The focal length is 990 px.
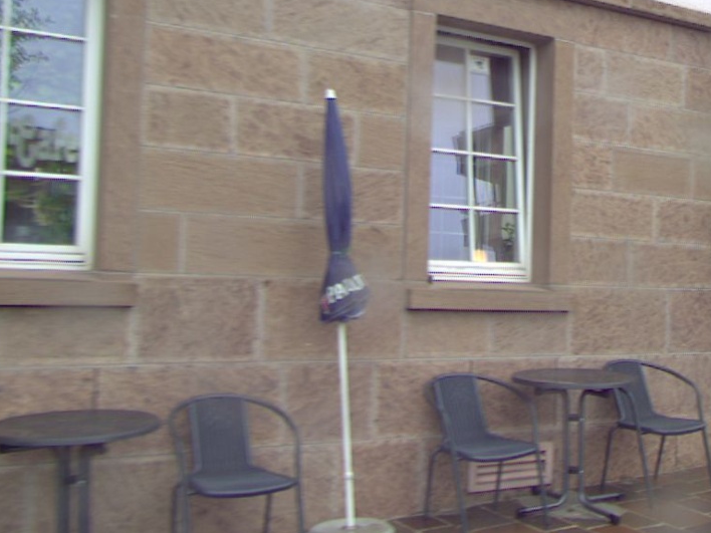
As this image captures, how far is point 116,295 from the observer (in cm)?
460

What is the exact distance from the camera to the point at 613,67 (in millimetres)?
6063

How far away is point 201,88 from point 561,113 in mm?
2233

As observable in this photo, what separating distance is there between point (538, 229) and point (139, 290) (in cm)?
243

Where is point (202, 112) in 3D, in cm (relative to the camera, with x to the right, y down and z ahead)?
(-73, -72, 493)

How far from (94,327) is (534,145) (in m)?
2.77

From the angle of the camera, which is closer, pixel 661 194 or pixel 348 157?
pixel 348 157

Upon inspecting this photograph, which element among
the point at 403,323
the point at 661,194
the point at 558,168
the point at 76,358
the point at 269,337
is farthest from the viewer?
the point at 661,194

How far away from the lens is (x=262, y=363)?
503cm

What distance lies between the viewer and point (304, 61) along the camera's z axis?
16.9 ft

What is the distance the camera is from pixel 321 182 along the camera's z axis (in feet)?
16.1

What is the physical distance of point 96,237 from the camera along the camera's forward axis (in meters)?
4.71

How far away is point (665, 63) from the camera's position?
629 cm

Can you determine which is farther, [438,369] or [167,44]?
[438,369]

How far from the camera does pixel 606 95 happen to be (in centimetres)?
604

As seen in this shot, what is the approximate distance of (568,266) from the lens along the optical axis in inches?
235

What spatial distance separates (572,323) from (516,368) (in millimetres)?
502

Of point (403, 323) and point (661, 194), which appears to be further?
point (661, 194)

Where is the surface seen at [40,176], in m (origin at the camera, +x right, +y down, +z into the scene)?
(-1.51, -0.43, 5.04)

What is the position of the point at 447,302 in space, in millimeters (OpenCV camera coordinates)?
(520, 194, 5506)

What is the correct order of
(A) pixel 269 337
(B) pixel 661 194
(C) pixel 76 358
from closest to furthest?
(C) pixel 76 358, (A) pixel 269 337, (B) pixel 661 194

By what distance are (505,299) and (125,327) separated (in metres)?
2.11

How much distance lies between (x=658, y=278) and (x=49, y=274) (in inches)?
146
